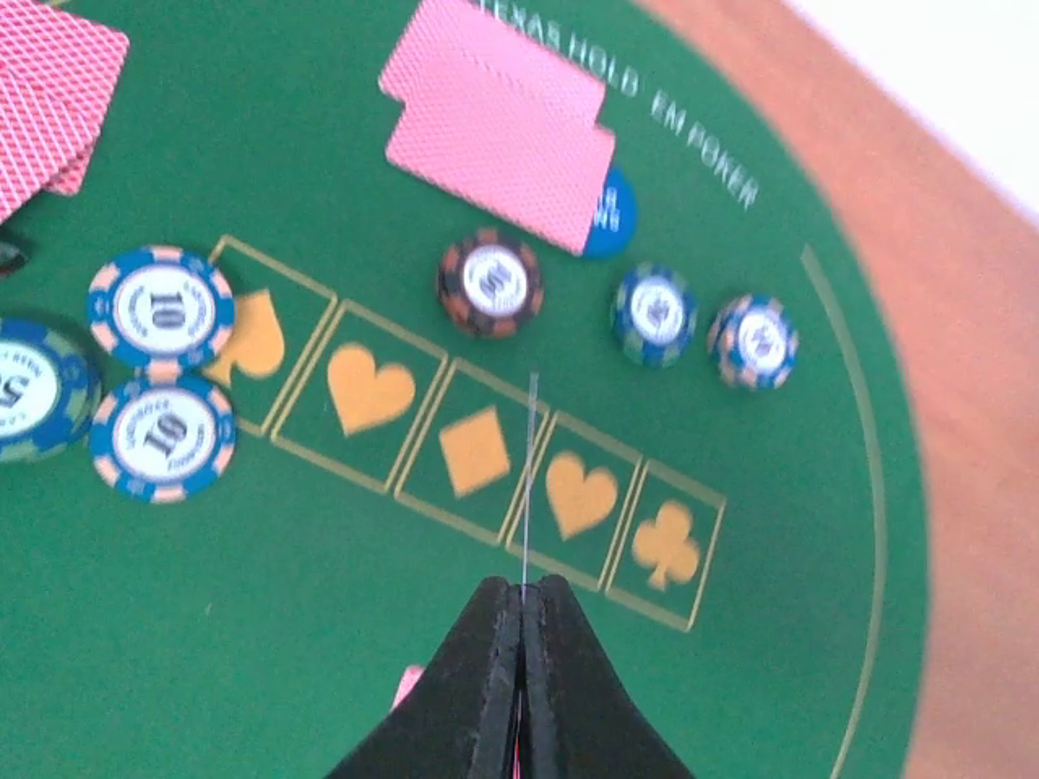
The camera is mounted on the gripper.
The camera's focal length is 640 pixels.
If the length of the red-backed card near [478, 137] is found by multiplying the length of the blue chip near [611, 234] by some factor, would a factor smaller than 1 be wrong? yes
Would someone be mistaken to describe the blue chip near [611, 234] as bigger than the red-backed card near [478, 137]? yes
